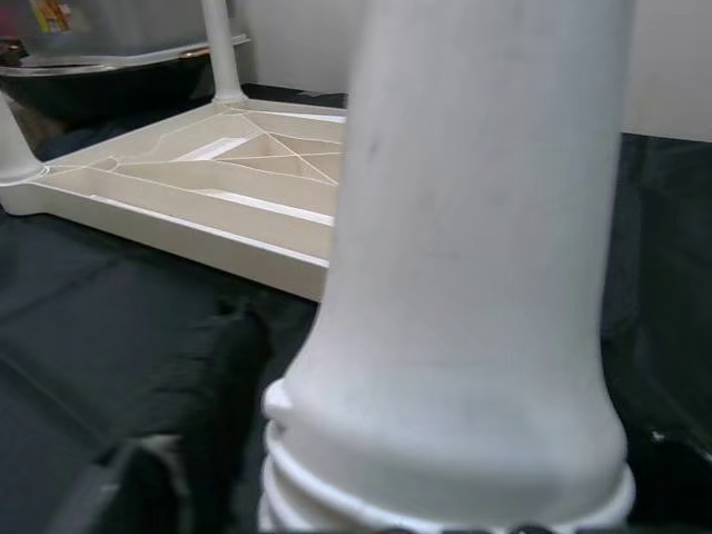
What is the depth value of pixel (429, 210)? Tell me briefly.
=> Pixel (429, 210) lies at roughly 63 millimetres from the camera.
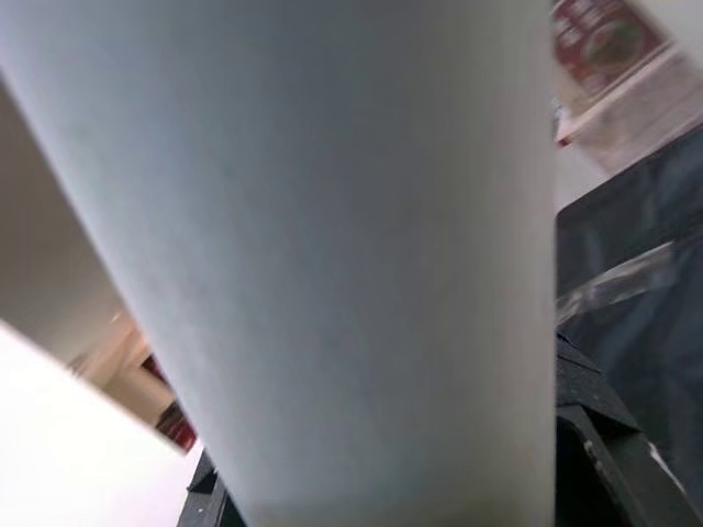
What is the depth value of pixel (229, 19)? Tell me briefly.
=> Pixel (229, 19) lies at roughly 39 millimetres from the camera.
